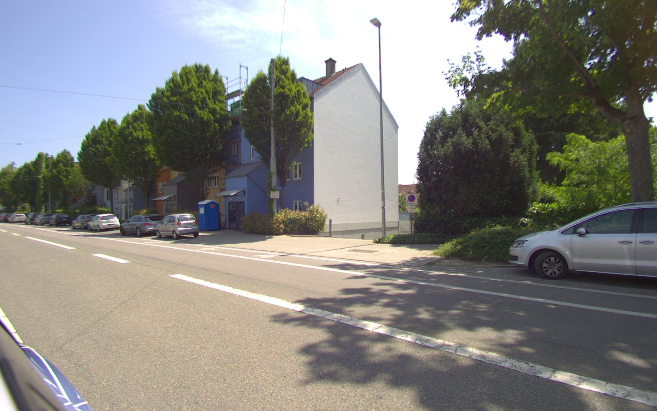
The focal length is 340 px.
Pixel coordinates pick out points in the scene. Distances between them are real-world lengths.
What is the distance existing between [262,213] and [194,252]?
42.0 feet

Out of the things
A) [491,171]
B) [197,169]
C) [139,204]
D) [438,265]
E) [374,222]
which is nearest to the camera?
[438,265]

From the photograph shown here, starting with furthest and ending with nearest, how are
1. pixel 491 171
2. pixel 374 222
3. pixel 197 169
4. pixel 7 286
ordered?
pixel 374 222, pixel 197 169, pixel 491 171, pixel 7 286

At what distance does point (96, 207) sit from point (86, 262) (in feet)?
164

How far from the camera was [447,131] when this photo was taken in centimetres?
1550

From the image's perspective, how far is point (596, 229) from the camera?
287 inches

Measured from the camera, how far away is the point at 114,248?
1432 cm

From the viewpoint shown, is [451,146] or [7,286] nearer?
[7,286]

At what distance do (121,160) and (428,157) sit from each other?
3072cm

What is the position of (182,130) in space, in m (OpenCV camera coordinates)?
(-10.68, -5.44, 25.79)

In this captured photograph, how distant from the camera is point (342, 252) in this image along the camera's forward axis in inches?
528

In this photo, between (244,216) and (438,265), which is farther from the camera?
(244,216)

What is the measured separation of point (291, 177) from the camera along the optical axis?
82.9 ft

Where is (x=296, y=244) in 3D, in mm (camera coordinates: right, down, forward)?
(-1344, 1916, 16798)

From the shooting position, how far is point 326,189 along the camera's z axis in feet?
81.0

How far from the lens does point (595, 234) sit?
7.21m

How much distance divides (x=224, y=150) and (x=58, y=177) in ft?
136

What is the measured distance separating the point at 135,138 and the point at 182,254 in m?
26.9

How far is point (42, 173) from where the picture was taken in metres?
60.1

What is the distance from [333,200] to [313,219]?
308cm

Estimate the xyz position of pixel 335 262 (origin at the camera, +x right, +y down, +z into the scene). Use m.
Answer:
(0.37, 1.74, 10.56)

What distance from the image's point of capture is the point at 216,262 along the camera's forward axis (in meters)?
10.0

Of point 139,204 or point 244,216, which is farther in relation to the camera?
point 139,204
